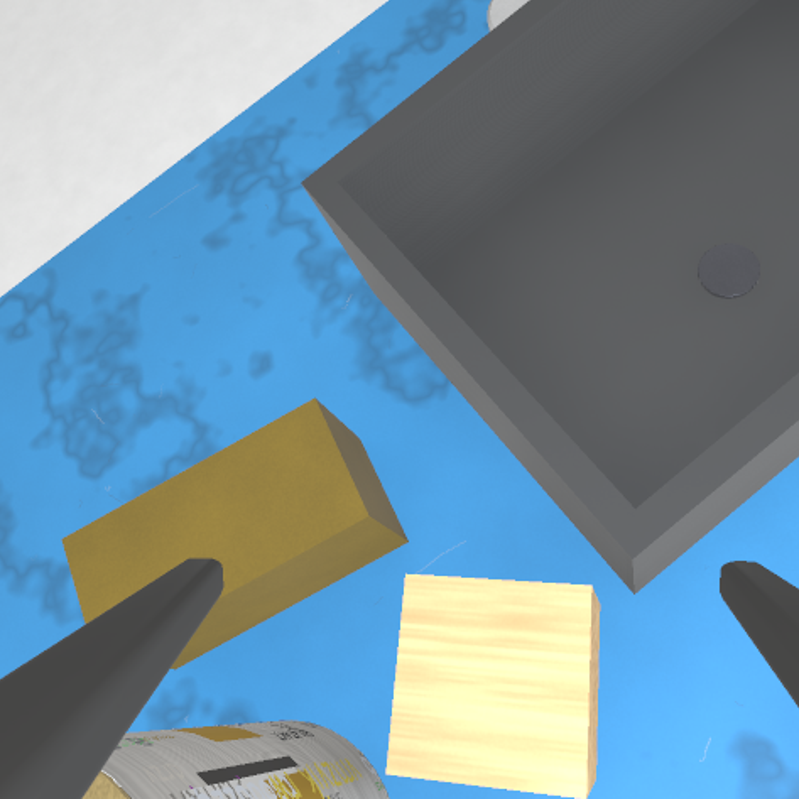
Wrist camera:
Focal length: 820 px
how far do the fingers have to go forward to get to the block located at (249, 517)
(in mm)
71mm
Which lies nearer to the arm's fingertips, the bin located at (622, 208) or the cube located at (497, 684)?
the cube
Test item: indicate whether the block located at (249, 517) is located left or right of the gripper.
left
